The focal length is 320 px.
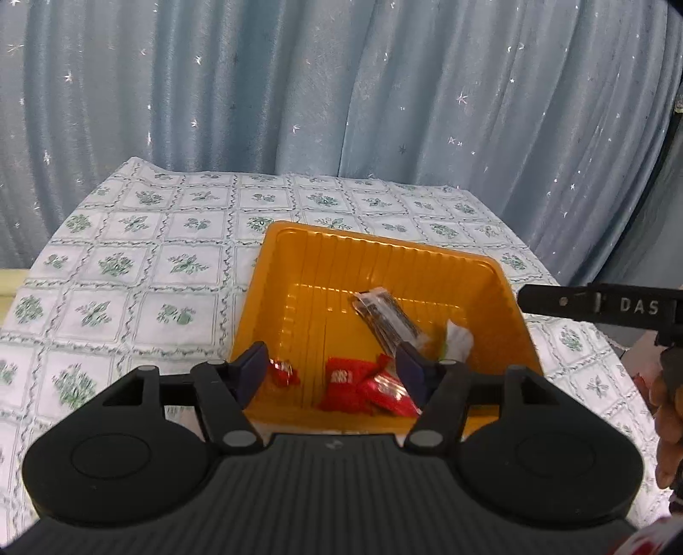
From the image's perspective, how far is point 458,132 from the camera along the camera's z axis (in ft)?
2.078

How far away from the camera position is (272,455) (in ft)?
0.179

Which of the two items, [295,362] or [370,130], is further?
[370,130]

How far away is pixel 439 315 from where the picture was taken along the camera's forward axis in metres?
0.363

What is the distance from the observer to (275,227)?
32.6 centimetres

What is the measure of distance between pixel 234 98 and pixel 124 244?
370 millimetres

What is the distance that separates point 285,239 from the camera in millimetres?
330

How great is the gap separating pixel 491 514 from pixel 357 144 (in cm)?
66.4

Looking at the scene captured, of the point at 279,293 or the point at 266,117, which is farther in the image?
the point at 266,117

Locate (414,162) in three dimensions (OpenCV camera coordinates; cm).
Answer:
(19.1, -25.3, 70.1)

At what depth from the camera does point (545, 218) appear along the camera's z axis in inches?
32.30

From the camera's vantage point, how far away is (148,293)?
0.310m

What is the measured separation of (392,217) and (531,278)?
0.263 metres

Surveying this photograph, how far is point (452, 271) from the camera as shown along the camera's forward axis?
35.4cm

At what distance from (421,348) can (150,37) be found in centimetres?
65.2

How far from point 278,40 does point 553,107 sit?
0.741 m

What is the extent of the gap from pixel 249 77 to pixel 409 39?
0.334 metres

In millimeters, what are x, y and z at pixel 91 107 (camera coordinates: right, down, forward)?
(-478, -321, 431)

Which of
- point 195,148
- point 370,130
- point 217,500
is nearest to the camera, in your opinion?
point 217,500

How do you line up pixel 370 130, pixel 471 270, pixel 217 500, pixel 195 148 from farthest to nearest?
pixel 370 130, pixel 195 148, pixel 471 270, pixel 217 500

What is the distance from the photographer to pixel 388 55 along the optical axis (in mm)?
497

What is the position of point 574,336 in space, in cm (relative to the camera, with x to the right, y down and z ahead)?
(36.3, 10.0, 36.9)

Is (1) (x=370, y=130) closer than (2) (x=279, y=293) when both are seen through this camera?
No
